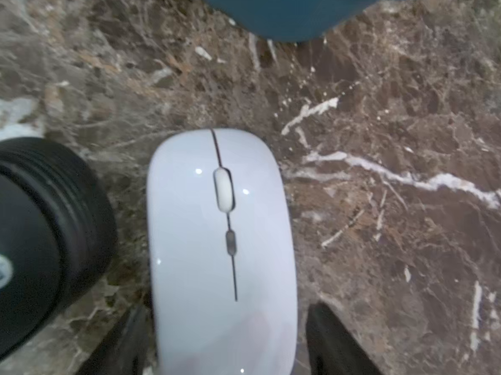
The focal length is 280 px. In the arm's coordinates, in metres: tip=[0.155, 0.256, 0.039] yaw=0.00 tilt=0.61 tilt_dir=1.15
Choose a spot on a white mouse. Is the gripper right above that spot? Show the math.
White mouse: pixel (225, 319)
Where the gripper would land: (221, 314)
Gap right in the picture ≈ 0.002 m
Gap up in the picture ≈ -0.002 m
Picture right, in the arm's axes = (cos(yaw), sin(yaw)) = (cos(0.00), sin(0.00)) = (1.000, 0.000)
Picture up, in the arm's axes = (-sin(yaw), cos(yaw)) = (0.000, 1.000)
Move = gap right · picture right + gap up · picture up = 0.002 · (1.000, 0.000) + (-0.002) · (0.000, 1.000) = (0.002, -0.002) m
New position = tip + move = (0.155, 0.256) + (0.002, -0.002) = (0.157, 0.254) m
Length of the move = √(0.002² + (-0.002)²) = 0.003 m
Lined up (within 0.02 m)? 0.003 < 0.02, so yes
